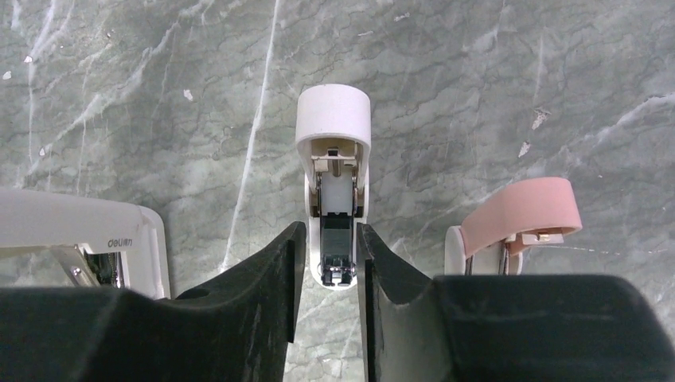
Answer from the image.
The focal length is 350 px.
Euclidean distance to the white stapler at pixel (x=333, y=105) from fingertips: 69 mm
